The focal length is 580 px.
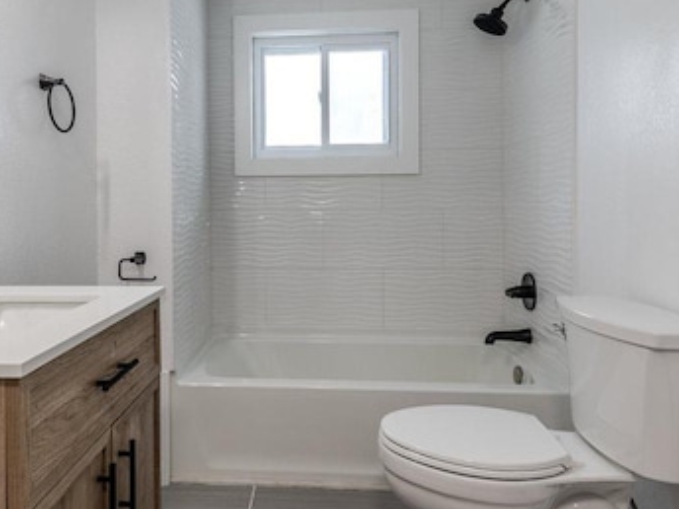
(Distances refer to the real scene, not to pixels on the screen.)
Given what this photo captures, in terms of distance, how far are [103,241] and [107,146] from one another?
39cm

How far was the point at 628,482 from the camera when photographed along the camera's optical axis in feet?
5.41

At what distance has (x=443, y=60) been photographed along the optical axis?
310 cm

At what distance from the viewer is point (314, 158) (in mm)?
3107

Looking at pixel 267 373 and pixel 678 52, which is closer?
pixel 678 52

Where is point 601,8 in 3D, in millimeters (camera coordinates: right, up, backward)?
(877, 843, -2032)

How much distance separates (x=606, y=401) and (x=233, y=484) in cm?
144

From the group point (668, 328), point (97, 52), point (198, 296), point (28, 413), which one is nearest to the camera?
point (28, 413)

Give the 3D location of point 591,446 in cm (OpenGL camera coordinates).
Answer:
(68, -52, -175)

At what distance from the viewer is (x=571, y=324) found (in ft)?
5.82

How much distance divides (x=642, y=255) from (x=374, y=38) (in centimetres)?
192

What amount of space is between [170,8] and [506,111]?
178 centimetres

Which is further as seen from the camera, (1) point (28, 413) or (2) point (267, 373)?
(2) point (267, 373)

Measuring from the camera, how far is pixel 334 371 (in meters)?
3.11

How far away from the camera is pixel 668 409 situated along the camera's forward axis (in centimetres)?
150

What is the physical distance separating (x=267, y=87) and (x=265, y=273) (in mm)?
1046

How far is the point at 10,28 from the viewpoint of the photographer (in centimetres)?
157

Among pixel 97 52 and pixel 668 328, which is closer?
pixel 668 328

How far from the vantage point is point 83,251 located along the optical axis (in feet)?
7.02

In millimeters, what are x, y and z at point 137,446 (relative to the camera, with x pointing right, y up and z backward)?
(-448, -418, -1266)

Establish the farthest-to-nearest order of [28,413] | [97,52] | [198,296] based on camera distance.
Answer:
[198,296] > [97,52] > [28,413]

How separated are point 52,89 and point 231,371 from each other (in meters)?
1.64

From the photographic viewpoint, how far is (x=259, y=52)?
3152mm
